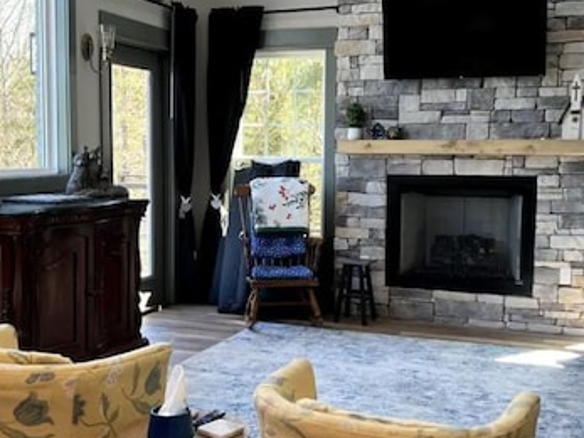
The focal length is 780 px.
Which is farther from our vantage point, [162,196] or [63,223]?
[162,196]

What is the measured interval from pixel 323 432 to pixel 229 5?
209 inches

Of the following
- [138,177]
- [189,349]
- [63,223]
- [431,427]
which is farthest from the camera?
[138,177]

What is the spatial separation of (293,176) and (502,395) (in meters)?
2.58

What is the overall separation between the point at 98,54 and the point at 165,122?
123 cm

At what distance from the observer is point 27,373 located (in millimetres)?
2267

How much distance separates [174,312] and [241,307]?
562 mm

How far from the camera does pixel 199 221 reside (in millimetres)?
6781

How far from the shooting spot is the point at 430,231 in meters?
6.16

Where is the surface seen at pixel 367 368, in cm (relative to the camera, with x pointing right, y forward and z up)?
(45, 471, -89)

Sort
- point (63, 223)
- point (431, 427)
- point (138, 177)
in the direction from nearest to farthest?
point (431, 427) < point (63, 223) < point (138, 177)

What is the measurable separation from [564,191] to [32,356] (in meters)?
4.29

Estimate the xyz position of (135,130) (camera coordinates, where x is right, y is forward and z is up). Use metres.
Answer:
(-1.25, 6.20, 0.71)

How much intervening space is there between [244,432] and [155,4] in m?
4.57

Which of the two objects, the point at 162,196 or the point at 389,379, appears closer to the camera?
the point at 389,379

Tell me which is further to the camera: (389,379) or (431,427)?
(389,379)

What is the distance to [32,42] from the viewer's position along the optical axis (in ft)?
16.1

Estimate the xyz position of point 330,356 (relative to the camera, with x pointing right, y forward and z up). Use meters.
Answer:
(0.24, 4.97, -0.87)

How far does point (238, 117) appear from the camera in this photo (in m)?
6.52

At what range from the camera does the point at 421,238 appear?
617cm

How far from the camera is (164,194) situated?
21.4 ft

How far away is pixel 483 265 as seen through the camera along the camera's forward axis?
19.7 feet

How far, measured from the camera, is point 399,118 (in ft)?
19.7
